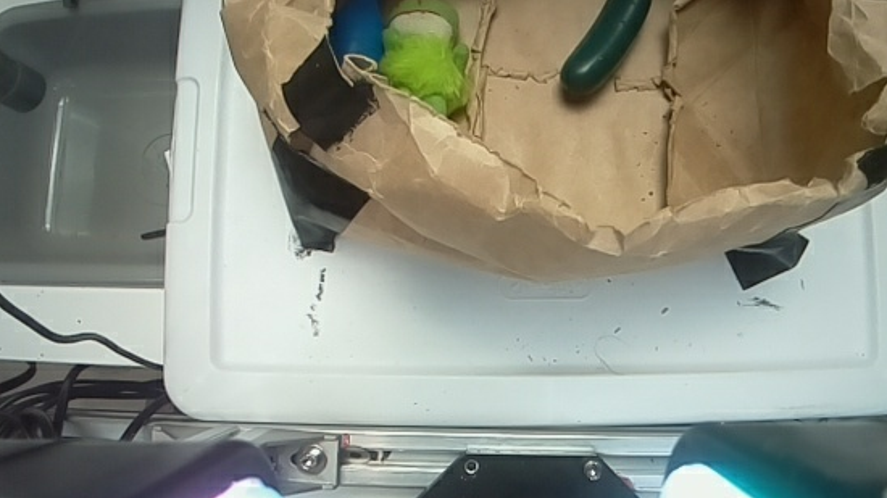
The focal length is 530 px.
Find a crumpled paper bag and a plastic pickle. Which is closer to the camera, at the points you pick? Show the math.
Crumpled paper bag: pixel (495, 202), depth ≈ 15.7 cm
Plastic pickle: pixel (607, 37), depth ≈ 26.5 cm
Comparison: 15.7 < 26.5
Answer: crumpled paper bag
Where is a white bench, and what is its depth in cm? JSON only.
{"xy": [528, 347], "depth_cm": 27.5}
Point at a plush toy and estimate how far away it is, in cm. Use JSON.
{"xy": [423, 55], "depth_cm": 25.2}
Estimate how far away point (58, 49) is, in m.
0.336
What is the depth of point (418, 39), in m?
0.253
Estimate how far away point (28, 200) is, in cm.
34.7
